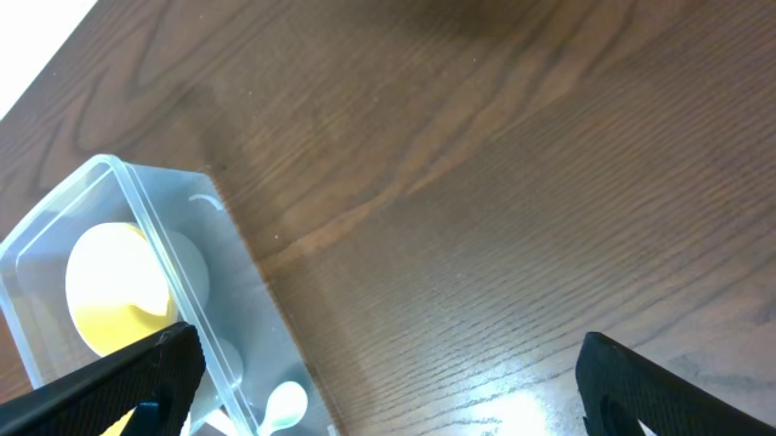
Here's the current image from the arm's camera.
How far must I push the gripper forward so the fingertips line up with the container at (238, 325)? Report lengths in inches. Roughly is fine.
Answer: 8 inches
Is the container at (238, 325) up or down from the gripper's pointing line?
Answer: down
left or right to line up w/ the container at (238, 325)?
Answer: left
